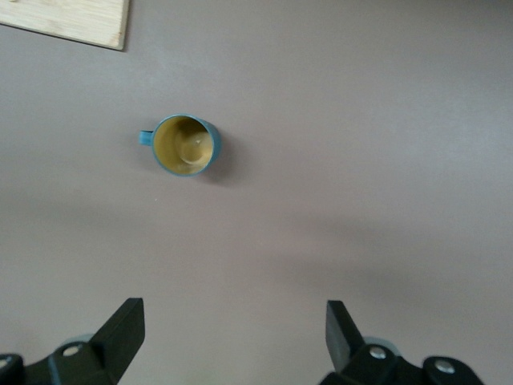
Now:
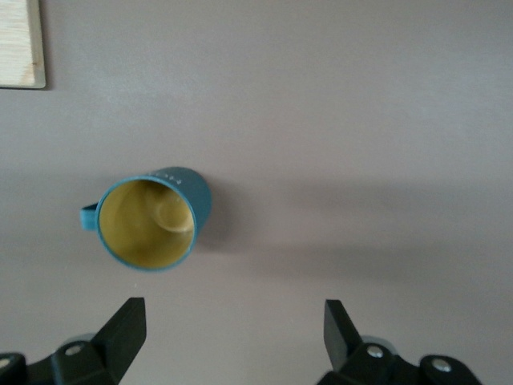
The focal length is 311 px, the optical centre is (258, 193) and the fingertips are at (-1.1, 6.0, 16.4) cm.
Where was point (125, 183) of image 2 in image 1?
[174, 117]
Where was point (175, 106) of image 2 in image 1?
[207, 78]
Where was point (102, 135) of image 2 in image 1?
[154, 89]
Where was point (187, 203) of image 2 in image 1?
[212, 140]
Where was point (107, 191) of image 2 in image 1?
[163, 120]
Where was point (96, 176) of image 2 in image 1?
[145, 116]
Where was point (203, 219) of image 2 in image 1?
[214, 154]
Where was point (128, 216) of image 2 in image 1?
[166, 144]
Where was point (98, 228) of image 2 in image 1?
[152, 144]
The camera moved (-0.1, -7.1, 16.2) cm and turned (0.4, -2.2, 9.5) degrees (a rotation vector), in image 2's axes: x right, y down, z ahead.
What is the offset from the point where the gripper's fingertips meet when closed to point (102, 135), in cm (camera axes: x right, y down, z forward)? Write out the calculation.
In image 1: (154, 89)
Lens distortion: small
Without the rotation = (154, 89) rotated by (-0.4, 2.2, -9.5) degrees = (152, 110)
Shift in x = 152 − 102 = 50 px
Pixels from centre = 152 − 258 = -106 px
Depth = (focal length × move right − pixels from centre × move ahead) ÷ shift = (311 × (-0.1) − (-106) × 16.2) ÷ 50 = (-31.1 − (-1717.2)) ÷ 50 = 1686.1 ÷ 50 = 33.7 cm
Right of the camera = (x − centre x) × depth ÷ focal length = (102 − 258) × 33.7 ÷ 311 = -16.9 cm
Down from the camera = (y − centre y) × depth ÷ focal length = (135 − 193) × 33.7 ÷ 311 = -6.3 cm
Offset = (right, down, depth) − fingertips = (-16.9, -6.3, 33.7) − (-1.1, 6.0, 16.4) = (-15.8, -12.3, 17.3) cm
Between the fingers? no
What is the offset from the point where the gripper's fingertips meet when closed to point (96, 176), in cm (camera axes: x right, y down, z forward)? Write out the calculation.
In image 1: (145, 116)
Lens distortion: small
Without the rotation = (145, 116) rotated by (-0.4, 2.2, -9.5) degrees = (148, 138)
Shift in x = 148 − 96 = 52 px
Pixels from centre = 148 − 258 = -110 px
Depth = (focal length × move right − pixels from centre × move ahead) ÷ shift = (311 × (-0.1) − (-110) × 16.2) ÷ 52 = (-31.1 − (-1782)) ÷ 52 = 1750.9 ÷ 52 = 33.7 cm
Right of the camera ≈ -17.7 cm
Down from the camera ≈ -1.9 cm
Offset = (right, down, depth) − fingertips = (-17.7, -1.9, 33.7) − (-1.1, 6.0, 16.4) = (-16.6, -7.9, 17.3) cm
Between the fingers? no
